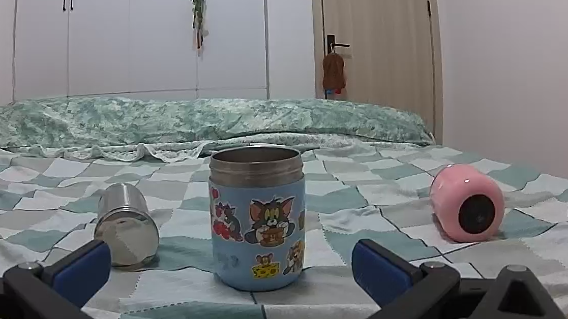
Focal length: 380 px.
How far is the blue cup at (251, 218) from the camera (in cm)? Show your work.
Real size ~ 7.7 cm
Edge pixels: (210, 218), (304, 218)
Size in pixels = 304 - 210 = 94 px
Distance = focal length * real size / size in pixels = 380 * 7.7 / 94 = 31.1 cm
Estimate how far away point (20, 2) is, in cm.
223.1
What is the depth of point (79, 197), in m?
0.636
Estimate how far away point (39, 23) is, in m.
2.253
